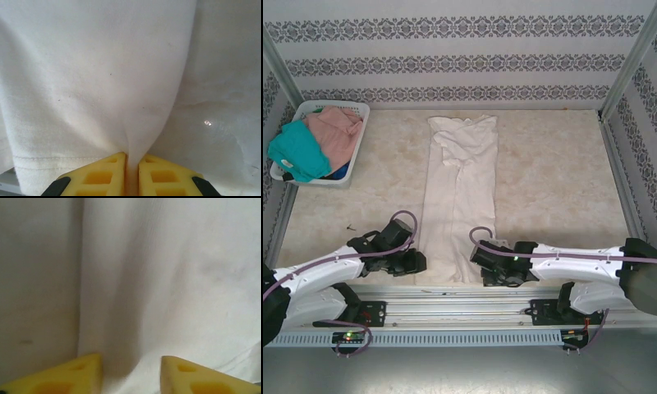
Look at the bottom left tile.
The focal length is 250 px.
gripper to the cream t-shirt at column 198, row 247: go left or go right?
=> right
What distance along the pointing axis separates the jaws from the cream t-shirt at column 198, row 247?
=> 24 millimetres
